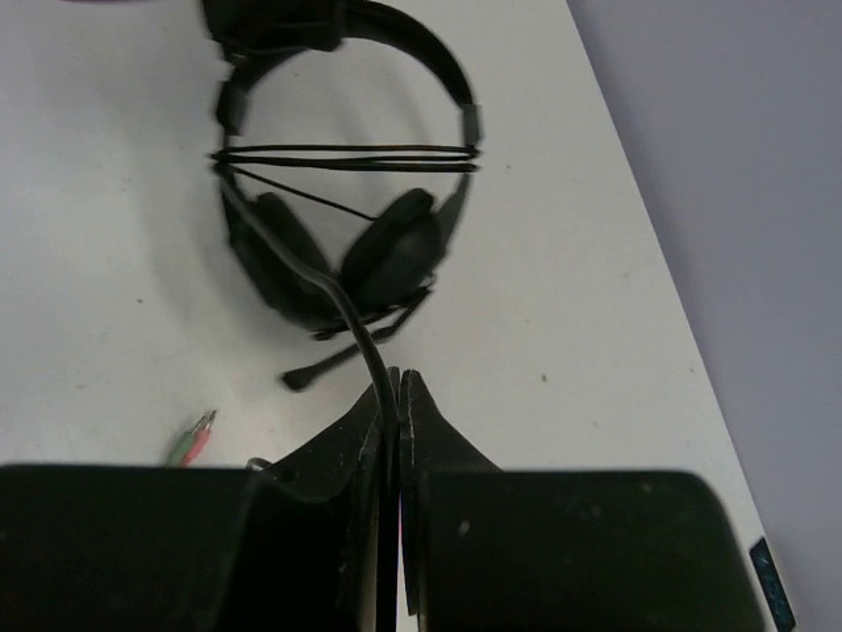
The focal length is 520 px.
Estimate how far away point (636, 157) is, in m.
0.583
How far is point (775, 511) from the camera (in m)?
0.572
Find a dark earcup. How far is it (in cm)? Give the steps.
Location: (399, 249)
Edges: (368, 226), (424, 279)
Apparent size = sqrt((424 - 368)^2 + (279 - 226)^2) = 77 px
Actual size ≈ 4.3 cm
Depth = focal length * actual size / apparent size = 520 * 4.3 / 77 = 29.0 cm
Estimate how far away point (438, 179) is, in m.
0.469
